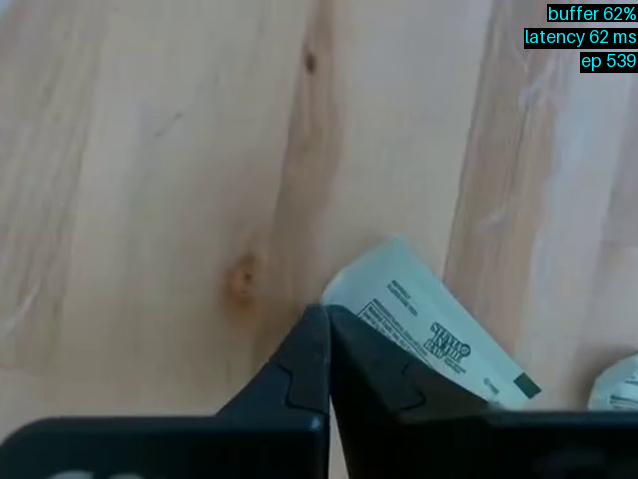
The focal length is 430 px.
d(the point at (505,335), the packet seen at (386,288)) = 1.5 inches
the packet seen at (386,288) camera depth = 4.4 inches
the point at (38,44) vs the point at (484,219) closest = the point at (38,44)
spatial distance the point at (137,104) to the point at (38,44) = 0.9 inches
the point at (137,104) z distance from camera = 3.6 inches
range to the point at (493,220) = 4.6 inches
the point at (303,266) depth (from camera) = 4.1 inches
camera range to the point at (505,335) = 4.8 inches
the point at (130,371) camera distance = 3.8 inches
